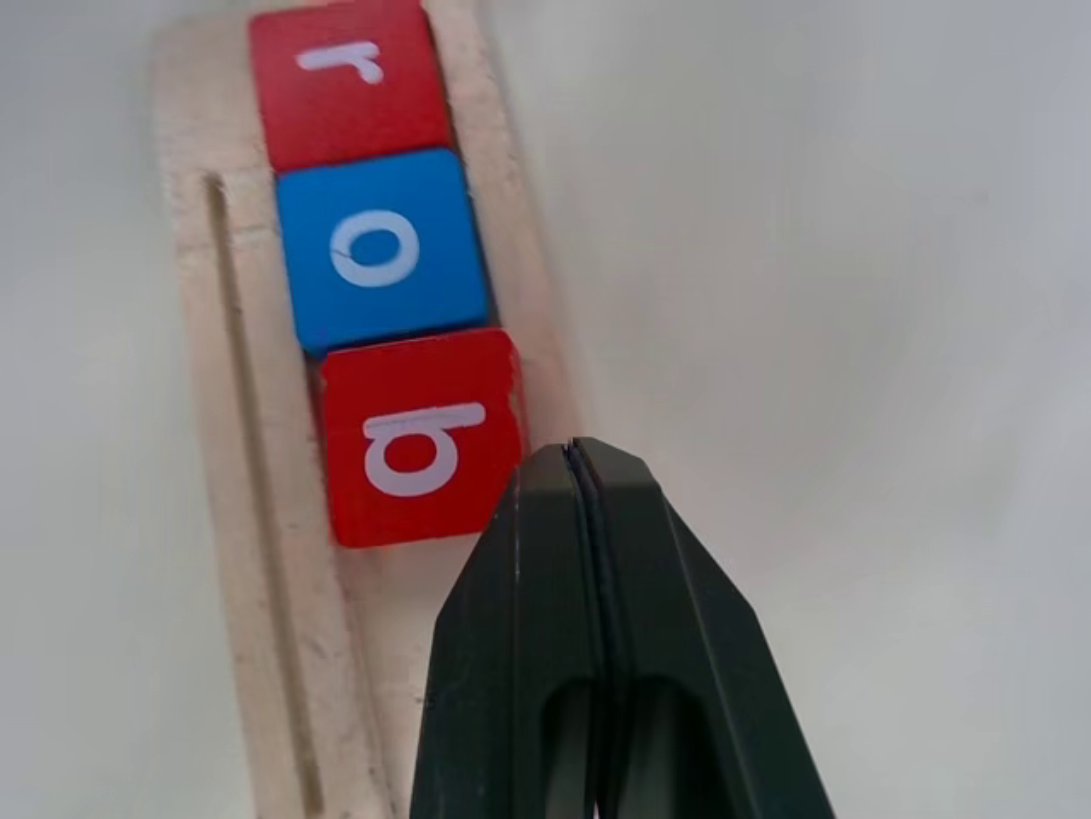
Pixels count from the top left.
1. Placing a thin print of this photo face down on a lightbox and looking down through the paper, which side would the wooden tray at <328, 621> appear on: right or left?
right
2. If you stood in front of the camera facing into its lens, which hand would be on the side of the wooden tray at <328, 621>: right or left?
right
